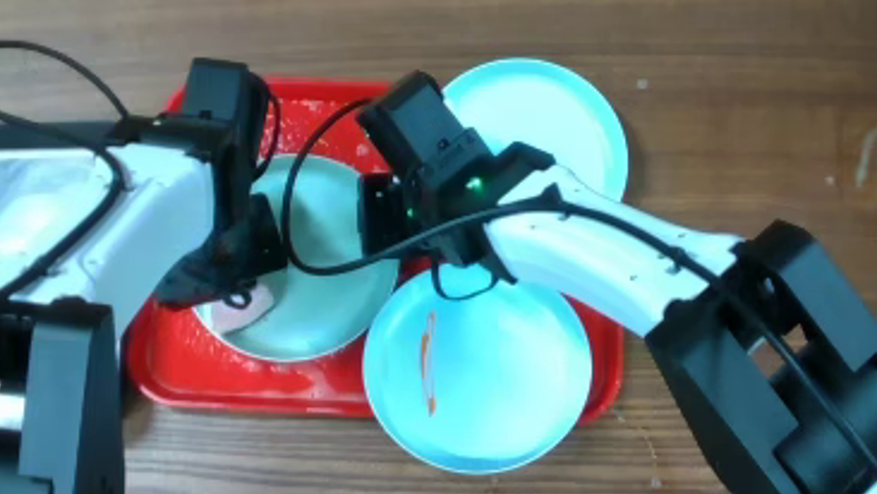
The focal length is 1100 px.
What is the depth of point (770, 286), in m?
0.54
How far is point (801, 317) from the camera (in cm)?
55.3
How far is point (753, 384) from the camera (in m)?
0.50
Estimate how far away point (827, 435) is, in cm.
51.0
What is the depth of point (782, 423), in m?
0.50
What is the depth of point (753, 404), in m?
0.50
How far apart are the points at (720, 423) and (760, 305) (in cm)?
7.3
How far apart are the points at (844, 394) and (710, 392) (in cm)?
7.1
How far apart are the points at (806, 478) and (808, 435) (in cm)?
2.0
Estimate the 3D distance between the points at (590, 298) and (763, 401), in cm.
13.8
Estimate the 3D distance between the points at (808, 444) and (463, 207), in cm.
26.0
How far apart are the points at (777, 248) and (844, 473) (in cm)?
11.1
